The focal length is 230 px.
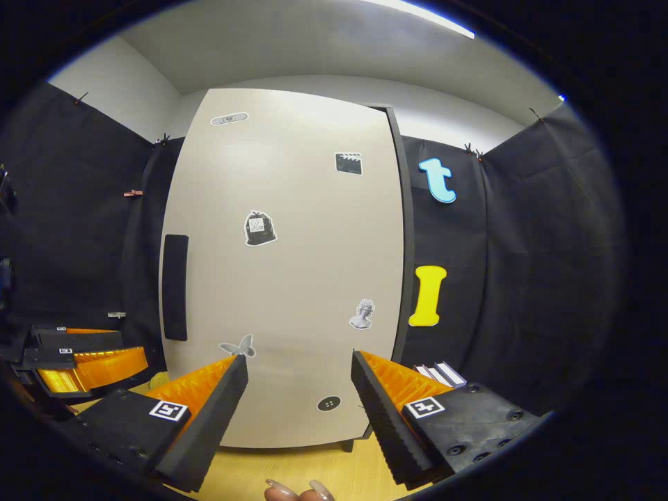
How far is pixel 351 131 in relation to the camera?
0.374m

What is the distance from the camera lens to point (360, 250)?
1.142ft

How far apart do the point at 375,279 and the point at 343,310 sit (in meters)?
0.075

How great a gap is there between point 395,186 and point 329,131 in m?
0.166

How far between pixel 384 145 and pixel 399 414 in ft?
1.470

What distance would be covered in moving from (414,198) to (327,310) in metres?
0.845

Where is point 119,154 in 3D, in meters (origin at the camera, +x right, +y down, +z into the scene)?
(-1.074, -0.600, 0.645)

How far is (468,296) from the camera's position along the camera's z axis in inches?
36.03

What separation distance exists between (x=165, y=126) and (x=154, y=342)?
5.049 ft

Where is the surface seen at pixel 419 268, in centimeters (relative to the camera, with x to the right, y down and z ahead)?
(37.9, 8.5, 93.5)

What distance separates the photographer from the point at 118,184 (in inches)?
27.01

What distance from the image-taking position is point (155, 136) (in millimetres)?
916

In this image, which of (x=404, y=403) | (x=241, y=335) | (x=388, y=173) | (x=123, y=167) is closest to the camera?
(x=404, y=403)

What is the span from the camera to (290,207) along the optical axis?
328 mm

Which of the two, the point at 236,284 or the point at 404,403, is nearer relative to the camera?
the point at 404,403

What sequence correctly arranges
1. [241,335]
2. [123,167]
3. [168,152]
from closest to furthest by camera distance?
[241,335] < [123,167] < [168,152]

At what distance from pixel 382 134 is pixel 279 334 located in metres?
0.454

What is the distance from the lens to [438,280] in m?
0.928

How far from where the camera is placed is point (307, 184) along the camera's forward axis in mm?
339

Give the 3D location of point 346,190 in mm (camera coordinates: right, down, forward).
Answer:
(22, -111, 354)

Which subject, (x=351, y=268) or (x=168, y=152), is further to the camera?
(x=168, y=152)

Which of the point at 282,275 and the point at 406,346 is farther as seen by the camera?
the point at 406,346

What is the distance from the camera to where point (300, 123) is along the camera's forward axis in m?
0.350
